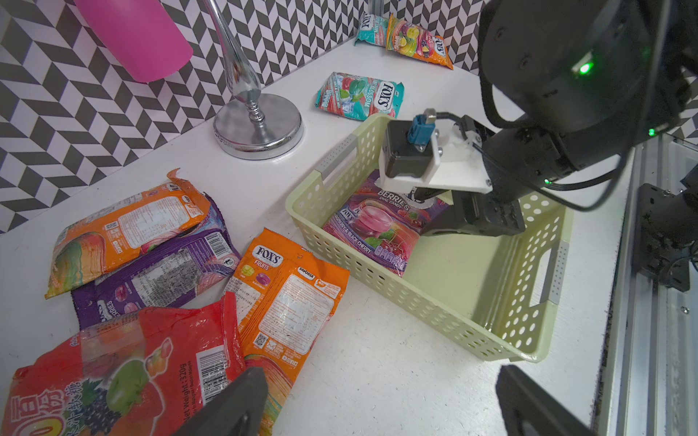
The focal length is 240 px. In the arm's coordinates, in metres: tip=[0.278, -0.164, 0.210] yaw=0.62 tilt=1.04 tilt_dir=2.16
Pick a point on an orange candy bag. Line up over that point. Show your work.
Orange candy bag: at (289, 288)
Spot straight below the gripper: (359, 389)
Offset right in the picture ≈ -0.082 m
Offset up in the picture ≈ 0.090 m
Picture right, in the arm's axes = (cos(yaw), sin(yaw)) = (cos(0.62), sin(0.62)) = (0.814, 0.581)
Picture up, in the arm's axes = (-sin(yaw), cos(yaw)) = (-0.581, 0.814)
Move = offset right × picture right + offset up × picture up = -0.082 × (0.814, 0.581) + 0.090 × (-0.581, 0.814) = (-0.119, 0.026) m
Goal = tip + move = (0.278, -0.164) + (-0.119, 0.026) = (0.159, -0.138) m
Distance to move = √((-0.119)² + 0.026²) = 0.122 m
Lined up to begin with (within 0.02 m)? 0.122 ≥ 0.02, so no
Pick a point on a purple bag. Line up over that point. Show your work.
Purple bag: at (195, 259)
Spot straight below the gripper: (359, 389)
Offset right in the picture ≈ -0.199 m
Offset up in the picture ≈ 0.122 m
Picture right, in the arm's axes = (cos(yaw), sin(yaw)) = (cos(0.62), sin(0.62)) = (0.814, 0.581)
Picture up, in the arm's axes = (-sin(yaw), cos(yaw)) = (-0.581, 0.814)
Move = offset right × picture right + offset up × picture up = -0.199 × (0.814, 0.581) + 0.122 × (-0.581, 0.814) = (-0.233, -0.016) m
Goal = tip + move = (0.278, -0.164) + (-0.233, -0.016) = (0.045, -0.180) m
Distance to move = √((-0.233)² + (-0.016)²) = 0.234 m
Lined up to begin with (within 0.02 m)? 0.234 ≥ 0.02, so no
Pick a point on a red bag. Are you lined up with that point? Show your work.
Red bag: at (136, 373)
Spot straight below the gripper: (359, 389)
Offset right in the picture ≈ -0.192 m
Offset up in the picture ≈ 0.009 m
Picture right, in the arm's axes = (cos(yaw), sin(yaw)) = (cos(0.62), sin(0.62)) = (0.814, 0.581)
Picture up, in the arm's axes = (-sin(yaw), cos(yaw)) = (-0.581, 0.814)
Move = offset right × picture right + offset up × picture up = -0.192 × (0.814, 0.581) + 0.009 × (-0.581, 0.814) = (-0.162, -0.104) m
Goal = tip + move = (0.278, -0.164) + (-0.162, -0.104) = (0.116, -0.268) m
Distance to move = √((-0.162)² + (-0.104)²) = 0.193 m
Lined up (within 0.02 m)? 0.193 ≥ 0.02, so no
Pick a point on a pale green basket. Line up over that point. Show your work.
Pale green basket: at (464, 288)
Spot straight below the gripper: (359, 389)
Offset right in the picture ≈ 0.131 m
Offset up in the picture ≈ 0.103 m
Picture right, in the arm's axes = (cos(yaw), sin(yaw)) = (cos(0.62), sin(0.62)) = (0.814, 0.581)
Picture up, in the arm's axes = (-sin(yaw), cos(yaw)) = (-0.581, 0.814)
Move = offset right × picture right + offset up × picture up = 0.131 × (0.814, 0.581) + 0.103 × (-0.581, 0.814) = (0.047, 0.160) m
Goal = tip + move = (0.278, -0.164) + (0.047, 0.160) = (0.325, -0.004) m
Distance to move = √(0.047² + 0.160²) = 0.167 m
Lined up to begin with (within 0.02 m)? 0.167 ≥ 0.02, so no
